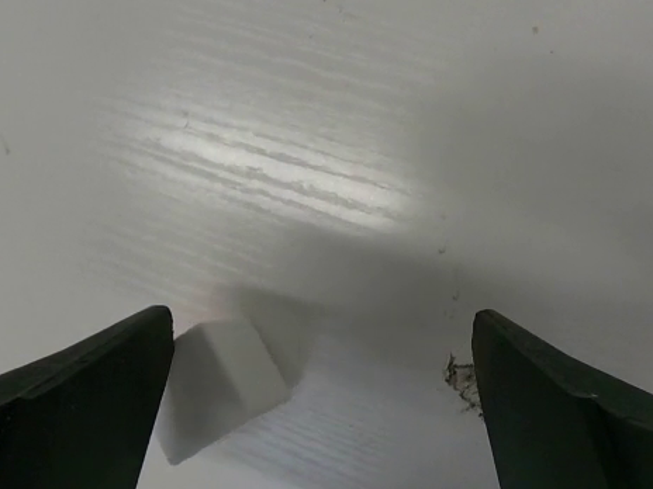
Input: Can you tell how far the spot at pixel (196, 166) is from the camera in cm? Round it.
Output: 17 centimeters
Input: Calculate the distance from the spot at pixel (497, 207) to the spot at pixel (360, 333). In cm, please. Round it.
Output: 6 centimeters
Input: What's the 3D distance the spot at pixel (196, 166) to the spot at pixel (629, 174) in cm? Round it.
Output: 13 centimeters
